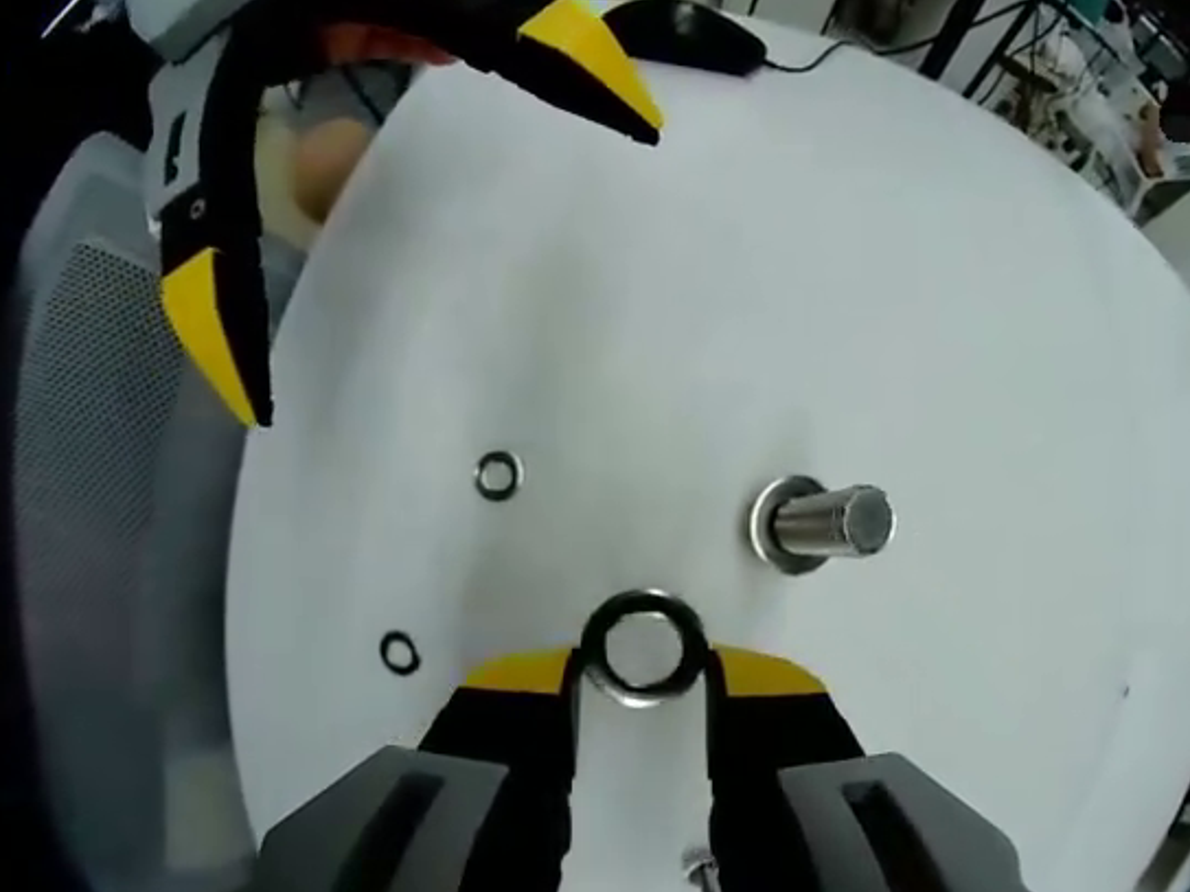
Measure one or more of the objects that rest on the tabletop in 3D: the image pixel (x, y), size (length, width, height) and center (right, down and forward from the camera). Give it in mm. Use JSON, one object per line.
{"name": "metal screw", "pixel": [796, 524], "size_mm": [33, 25, 67], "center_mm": [66, 25, 134]}

